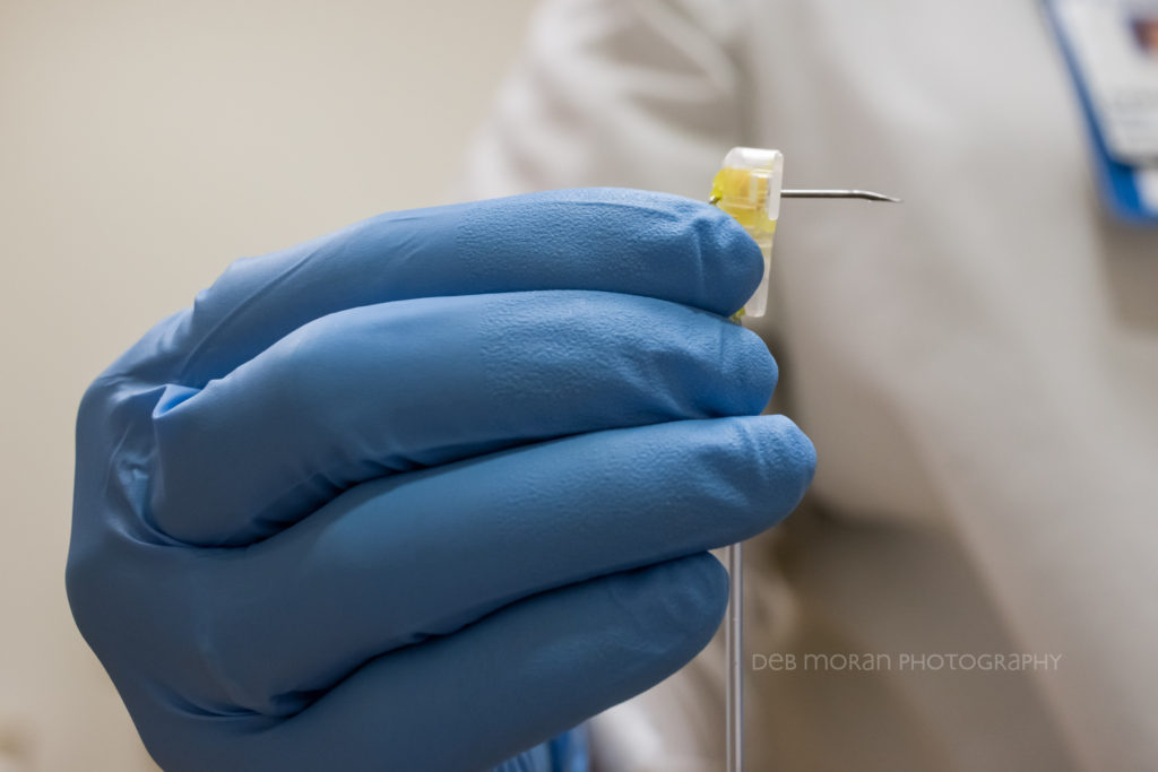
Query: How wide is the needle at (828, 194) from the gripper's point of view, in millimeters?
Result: 1 mm.
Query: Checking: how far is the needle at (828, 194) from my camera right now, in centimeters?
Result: 13 cm.
